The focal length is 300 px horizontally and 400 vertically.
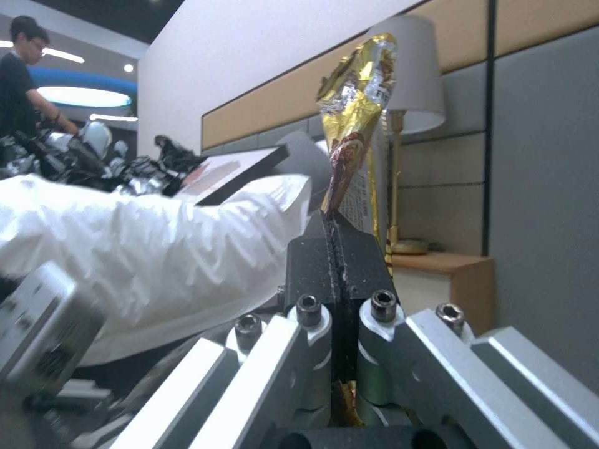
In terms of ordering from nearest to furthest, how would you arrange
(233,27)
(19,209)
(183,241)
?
1. (19,209)
2. (183,241)
3. (233,27)

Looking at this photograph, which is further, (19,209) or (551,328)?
(551,328)

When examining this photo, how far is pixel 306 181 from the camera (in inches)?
30.85

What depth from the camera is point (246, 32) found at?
6.186 ft

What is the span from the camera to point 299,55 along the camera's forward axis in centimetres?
156.0

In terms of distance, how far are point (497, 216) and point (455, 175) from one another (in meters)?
0.155

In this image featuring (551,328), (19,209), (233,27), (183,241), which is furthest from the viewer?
(233,27)

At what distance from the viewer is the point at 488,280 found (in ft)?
2.830

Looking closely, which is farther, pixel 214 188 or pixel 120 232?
pixel 214 188

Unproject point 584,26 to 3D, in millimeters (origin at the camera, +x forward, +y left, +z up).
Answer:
(733, -693, 358)

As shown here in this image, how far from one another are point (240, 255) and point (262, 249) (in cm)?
5.7

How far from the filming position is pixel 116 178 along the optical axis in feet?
3.552

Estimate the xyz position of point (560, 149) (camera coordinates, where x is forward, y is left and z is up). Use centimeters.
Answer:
(77.6, -67.4, 14.3)

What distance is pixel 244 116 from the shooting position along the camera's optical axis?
6.184ft

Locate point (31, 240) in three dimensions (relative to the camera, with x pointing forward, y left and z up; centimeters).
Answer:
(45.1, 40.2, -2.0)

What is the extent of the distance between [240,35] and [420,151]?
4.555ft

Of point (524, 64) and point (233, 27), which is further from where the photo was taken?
point (233, 27)

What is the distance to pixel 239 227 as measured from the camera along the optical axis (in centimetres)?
69.3

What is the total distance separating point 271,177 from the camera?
805 millimetres

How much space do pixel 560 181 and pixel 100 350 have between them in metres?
1.081

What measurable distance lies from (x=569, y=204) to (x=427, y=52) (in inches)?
18.85

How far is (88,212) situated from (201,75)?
6.572 feet

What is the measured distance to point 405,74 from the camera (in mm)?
856
